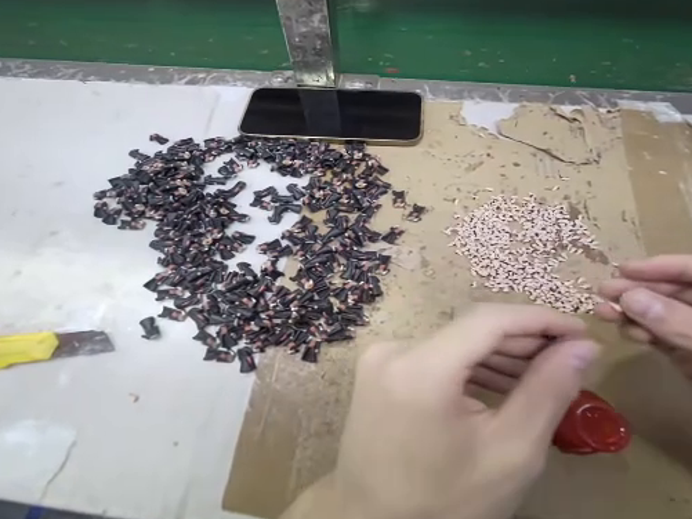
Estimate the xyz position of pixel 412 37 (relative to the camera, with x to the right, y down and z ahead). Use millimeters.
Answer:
(76, -328, 421)

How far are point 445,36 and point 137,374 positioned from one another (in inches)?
19.65

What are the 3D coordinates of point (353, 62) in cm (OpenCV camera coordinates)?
(0.9, -27.5, 40.4)

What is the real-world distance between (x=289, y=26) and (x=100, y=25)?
312 mm

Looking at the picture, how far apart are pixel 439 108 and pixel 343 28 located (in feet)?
0.67

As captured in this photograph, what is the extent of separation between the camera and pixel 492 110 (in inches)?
14.15

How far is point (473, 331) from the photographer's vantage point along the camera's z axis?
0.17 metres

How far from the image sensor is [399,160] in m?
0.34

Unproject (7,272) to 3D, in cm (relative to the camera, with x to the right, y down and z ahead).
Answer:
(-25.1, 1.0, 33.4)

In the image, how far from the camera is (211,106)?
1.238 feet

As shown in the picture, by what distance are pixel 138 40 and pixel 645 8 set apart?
0.60m

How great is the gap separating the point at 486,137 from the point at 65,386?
0.38 m

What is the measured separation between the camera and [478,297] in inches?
12.00

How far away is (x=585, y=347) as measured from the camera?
0.614 feet

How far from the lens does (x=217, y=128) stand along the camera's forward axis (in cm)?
36.5

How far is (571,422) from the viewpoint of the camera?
24.8cm

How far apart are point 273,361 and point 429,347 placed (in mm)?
151

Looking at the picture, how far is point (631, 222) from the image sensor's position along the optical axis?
32.0 cm
